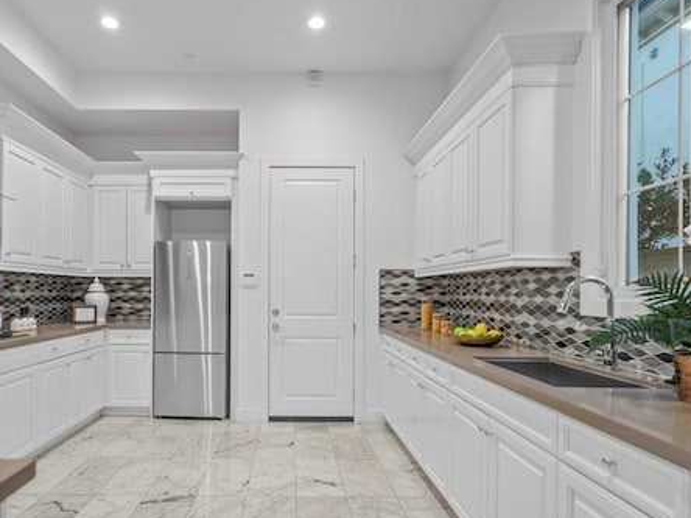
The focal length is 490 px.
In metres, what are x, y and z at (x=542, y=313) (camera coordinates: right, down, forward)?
(1.12, 0.32, 3.01)

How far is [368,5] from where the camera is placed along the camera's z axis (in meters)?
3.72

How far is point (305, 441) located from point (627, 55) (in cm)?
327

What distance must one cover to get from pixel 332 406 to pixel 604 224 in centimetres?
286

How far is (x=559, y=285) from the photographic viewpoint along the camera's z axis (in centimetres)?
287

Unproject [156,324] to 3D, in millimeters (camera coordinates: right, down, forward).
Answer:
(-1775, 613, 4422)

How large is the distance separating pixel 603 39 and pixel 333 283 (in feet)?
9.01

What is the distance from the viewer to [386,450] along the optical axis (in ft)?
12.6

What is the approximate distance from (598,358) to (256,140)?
3.38m

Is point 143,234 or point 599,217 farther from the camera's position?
point 143,234

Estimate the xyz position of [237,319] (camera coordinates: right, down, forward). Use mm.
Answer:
(-1026, 574, 4532)

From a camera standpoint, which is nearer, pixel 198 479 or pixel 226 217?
pixel 198 479

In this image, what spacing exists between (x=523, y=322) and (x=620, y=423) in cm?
192

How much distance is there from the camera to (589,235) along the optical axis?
2641mm

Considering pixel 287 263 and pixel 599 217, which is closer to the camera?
pixel 599 217

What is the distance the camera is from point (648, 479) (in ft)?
4.07

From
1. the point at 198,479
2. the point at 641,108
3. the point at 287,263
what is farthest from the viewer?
the point at 287,263

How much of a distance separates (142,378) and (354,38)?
3.55 m

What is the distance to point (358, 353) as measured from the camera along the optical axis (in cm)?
464

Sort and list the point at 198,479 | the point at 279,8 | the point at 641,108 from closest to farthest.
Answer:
the point at 641,108
the point at 198,479
the point at 279,8

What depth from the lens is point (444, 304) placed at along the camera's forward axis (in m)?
4.67

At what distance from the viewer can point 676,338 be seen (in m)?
1.57

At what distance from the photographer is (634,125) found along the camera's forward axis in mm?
2564
